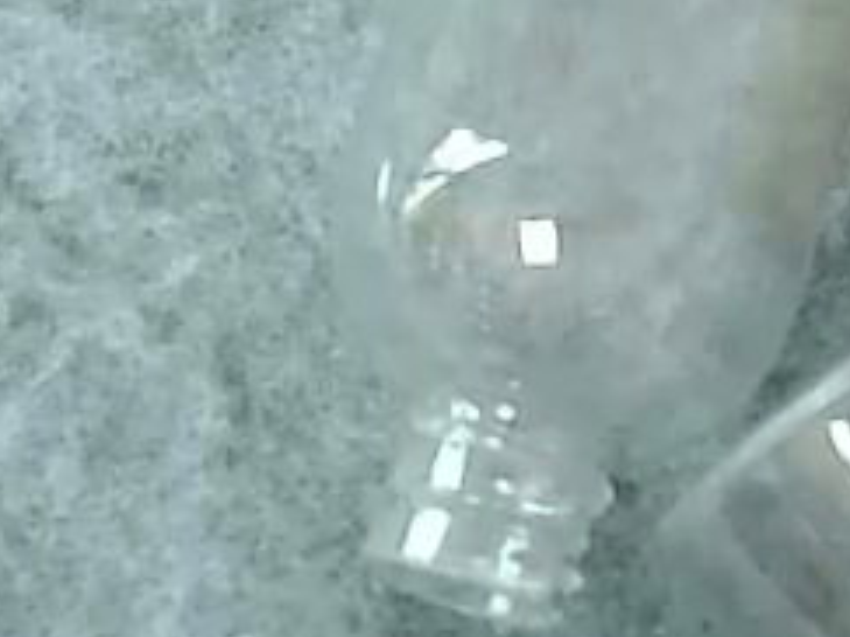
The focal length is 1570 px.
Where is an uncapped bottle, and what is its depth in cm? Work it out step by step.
Pixel: (592, 138)
Endpoints: (387, 53), (830, 181)
Apparent size = √((830 - 387)² + (181 - 53)²) = 461 px
Actual size ≈ 5.0 cm
Distance = focal length · actual size / apparent size = 1570 · 5.0 / 461 = 17.0 cm
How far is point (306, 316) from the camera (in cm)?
16.4
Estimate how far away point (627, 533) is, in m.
0.16
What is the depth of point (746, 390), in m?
0.16
